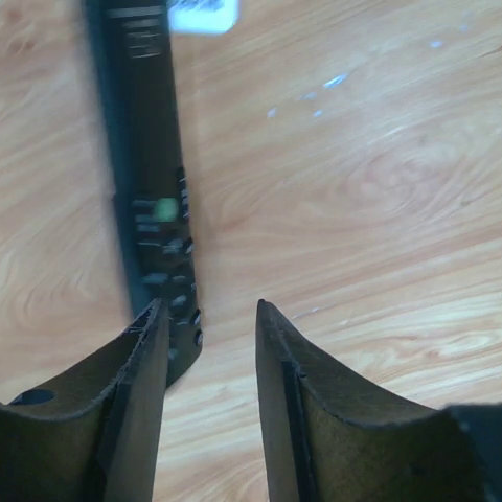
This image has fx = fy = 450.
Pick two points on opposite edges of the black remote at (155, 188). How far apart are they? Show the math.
Physical span ≈ 2.3 cm
Edge pixels: (115, 193), (185, 186)
Span in pixels = √((185 - 115)² + (193 - 186)²) = 70 px
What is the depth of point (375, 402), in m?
0.072
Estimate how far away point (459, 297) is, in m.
0.207
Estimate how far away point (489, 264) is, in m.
0.200
